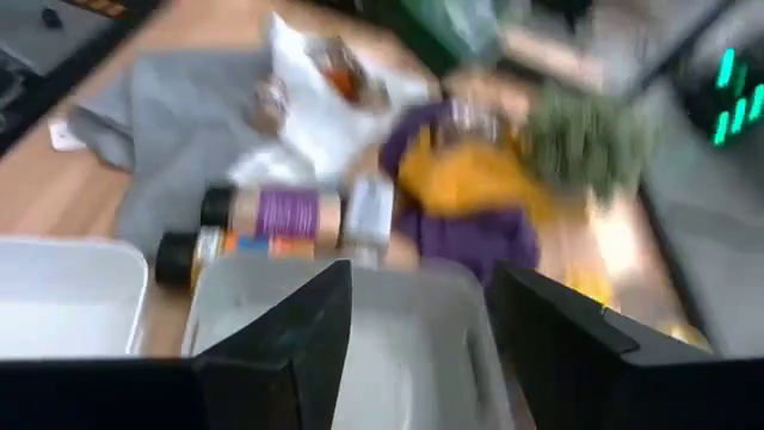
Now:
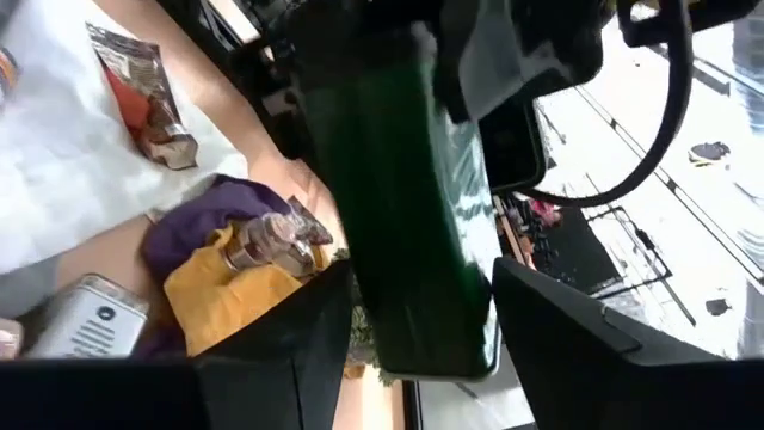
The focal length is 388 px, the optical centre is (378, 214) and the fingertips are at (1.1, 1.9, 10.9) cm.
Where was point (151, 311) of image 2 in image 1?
[394, 193]
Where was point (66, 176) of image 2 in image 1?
[327, 133]
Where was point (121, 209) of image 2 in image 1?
[360, 142]
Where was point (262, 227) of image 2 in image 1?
[453, 121]
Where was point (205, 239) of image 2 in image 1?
[413, 144]
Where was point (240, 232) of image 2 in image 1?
[436, 131]
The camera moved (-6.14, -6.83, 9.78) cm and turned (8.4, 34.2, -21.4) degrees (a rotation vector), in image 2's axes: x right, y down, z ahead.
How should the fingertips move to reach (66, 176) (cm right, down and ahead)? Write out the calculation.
Match in image 1: (327, 133)
Lens distortion: small
Corrected for the turn = (327, 133) rotated by (-8.4, -34.2, 21.4) degrees = (82, 110)
Parallax in y = 110 - 176 = -66 px
Pixels from centre = 110 - 214 = -104 px
Depth = (focal length * move down - pixels from centre * move ahead) / parallax = (388 * (-6.83) - (-104) * 9.78) / (-66) = (-2650.04 - (-1017.12)) / (-66) = -1632.92 / (-66) = 24.7 cm
Right of the camera: about -20.1 cm
Down from the camera: about -2.4 cm
Offset = (right, down, depth) - fingertips = (-20.1, -2.4, 24.7) - (1.1, 1.9, 10.9) = (-21.2, -4.3, 13.8) cm
If I closed now, would that point be between the fingertips? no
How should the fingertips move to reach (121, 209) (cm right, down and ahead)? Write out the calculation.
Match in image 1: (360, 142)
Lens distortion: small
Corrected for the turn = (360, 142) rotated by (-8.4, -34.2, 21.4) degrees = (123, 139)
Parallax in y = 139 - 209 = -70 px
Pixels from centre = 139 - 214 = -75 px
Depth = (focal length * move down - pixels from centre * move ahead) / parallax = (388 * (-6.83) - (-75) * 9.78) / (-70) = (-2650.04 - (-733.5)) / (-70) = -1916.54 / (-70) = 27.4 cm
Right of the camera: about -18.3 cm
Down from the camera: about -0.3 cm
Offset = (right, down, depth) - fingertips = (-18.3, -0.3, 27.4) - (1.1, 1.9, 10.9) = (-19.4, -2.2, 16.5) cm
If I closed now, would that point be between the fingertips? no
